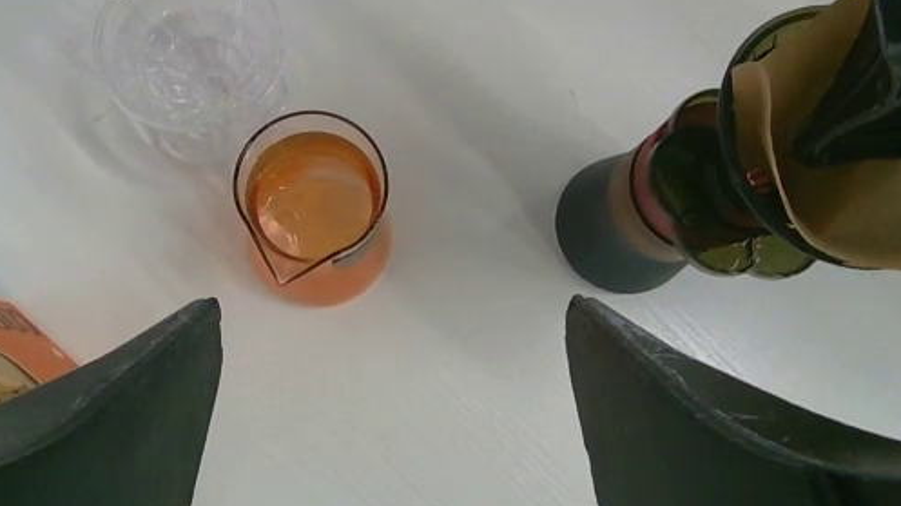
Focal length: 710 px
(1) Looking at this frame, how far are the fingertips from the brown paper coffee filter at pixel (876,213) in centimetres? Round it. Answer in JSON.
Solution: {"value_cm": 22}
